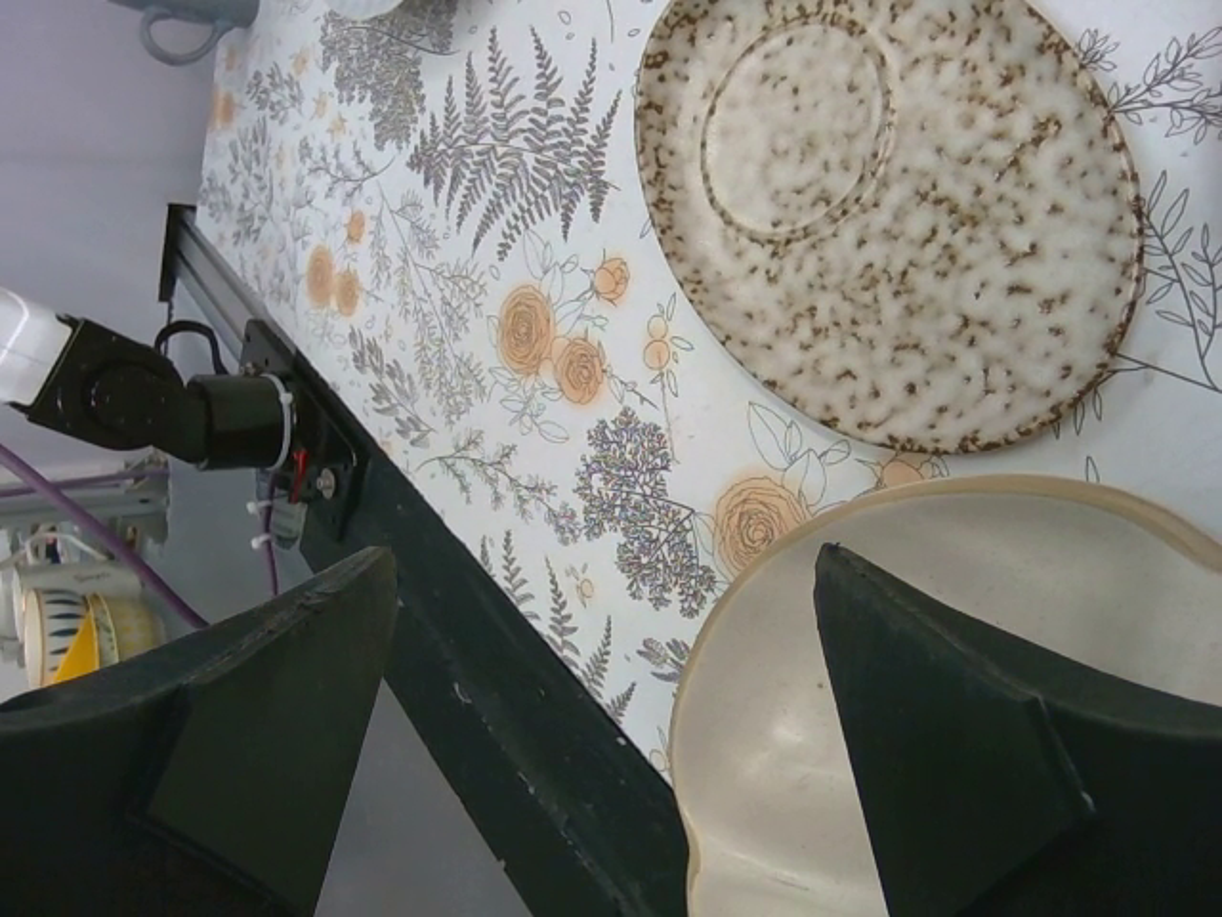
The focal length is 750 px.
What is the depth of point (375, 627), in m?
0.133
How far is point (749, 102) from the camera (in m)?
0.239
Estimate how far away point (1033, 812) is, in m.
0.071
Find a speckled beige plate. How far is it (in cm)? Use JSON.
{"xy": [892, 182], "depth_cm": 20.7}
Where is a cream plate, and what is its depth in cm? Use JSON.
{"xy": [1089, 572], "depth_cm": 16.2}
